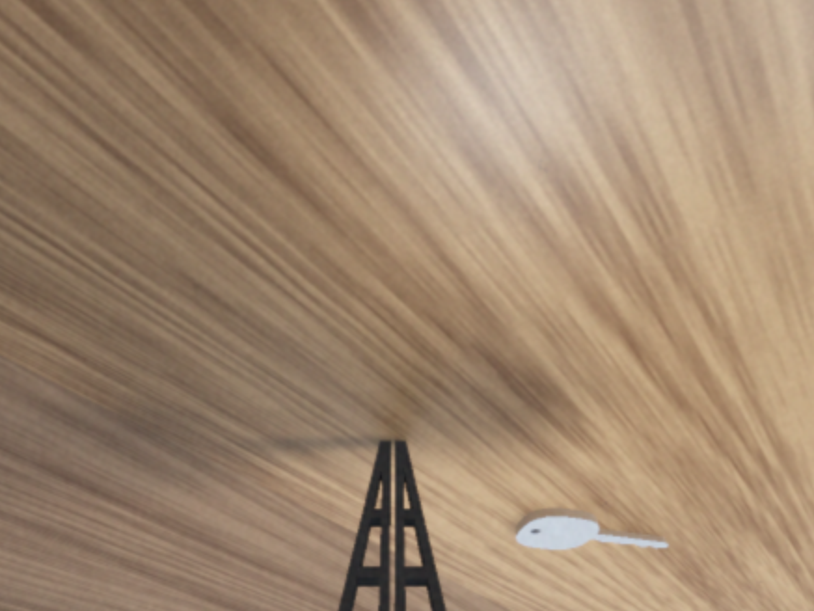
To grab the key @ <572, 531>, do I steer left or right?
Right.
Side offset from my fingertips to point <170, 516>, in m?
Left by 0.088 meters.
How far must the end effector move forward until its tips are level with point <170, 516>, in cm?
0.5 centimeters.
